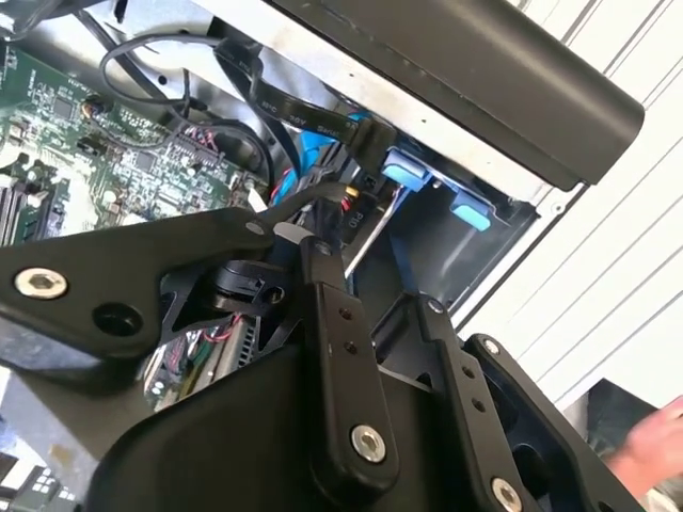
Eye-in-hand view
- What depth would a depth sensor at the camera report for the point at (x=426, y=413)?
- Somewhere near 86 mm.
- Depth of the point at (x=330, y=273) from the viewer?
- Approximately 112 mm.
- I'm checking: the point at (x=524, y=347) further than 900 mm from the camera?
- nope
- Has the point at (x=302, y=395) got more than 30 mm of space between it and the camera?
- yep
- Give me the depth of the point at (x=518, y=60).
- Depth: 132 mm.
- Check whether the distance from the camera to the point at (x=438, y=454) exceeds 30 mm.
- yep
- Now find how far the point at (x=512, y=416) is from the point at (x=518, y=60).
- Around 106 mm.
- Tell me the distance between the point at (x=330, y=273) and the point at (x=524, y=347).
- About 356 mm, straight-line.
